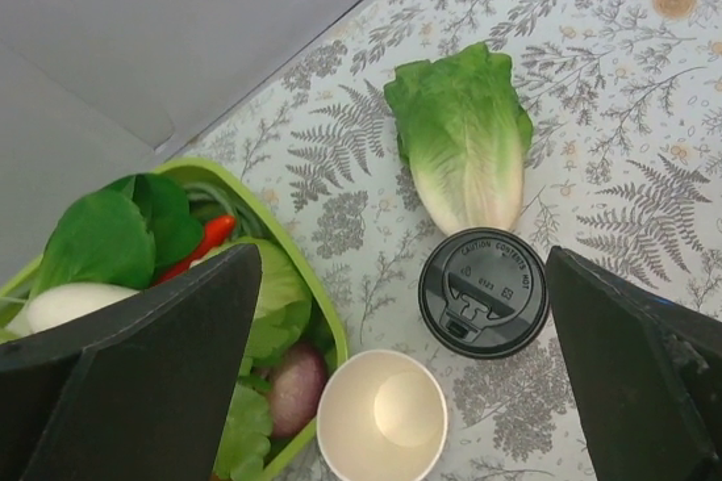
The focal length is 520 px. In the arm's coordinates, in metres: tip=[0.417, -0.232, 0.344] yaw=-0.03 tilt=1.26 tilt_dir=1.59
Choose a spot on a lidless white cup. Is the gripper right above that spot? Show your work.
Lidless white cup: at (382, 421)
Spot straight below the gripper: (455, 336)
Gap right in the image: about -0.071 m
Gap up in the image: about -0.055 m
Image right, in the arm's axes = (cos(yaw), sin(yaw)) = (cos(-0.03), sin(-0.03)) = (1.000, -0.030)
Image up, in the arm's axes = (-sin(yaw), cos(yaw)) = (0.030, 1.000)
Move = gap right * image right + gap up * image up = -0.071 * (1.000, -0.030) + (-0.055) * (0.030, 1.000) = (-0.073, -0.053) m
Goal = tip + move = (0.417, -0.232) + (-0.073, -0.053) = (0.344, -0.285) m
Distance to move = sqrt((-0.073)^2 + (-0.053)^2) = 0.090 m
Lined up (within 0.02 m)? 0.090 >= 0.02, so no
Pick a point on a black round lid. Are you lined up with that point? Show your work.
Black round lid: at (480, 287)
Spot straight below the gripper: (455, 336)
Gap right in the image: about 0.018 m
Gap up in the image: about 0.033 m
Image right, in the arm's axes = (cos(yaw), sin(yaw)) = (cos(-0.03), sin(-0.03)) = (1.000, -0.030)
Image up, in the arm's axes = (-sin(yaw), cos(yaw)) = (0.030, 1.000)
Move = gap right * image right + gap up * image up = 0.018 * (1.000, -0.030) + 0.033 * (0.030, 1.000) = (0.019, 0.032) m
Goal = tip + move = (0.417, -0.232) + (0.019, 0.032) = (0.436, -0.200) m
Distance to move = sqrt(0.019^2 + 0.032^2) = 0.037 m
Lined up (within 0.02 m)? 0.037 >= 0.02, so no
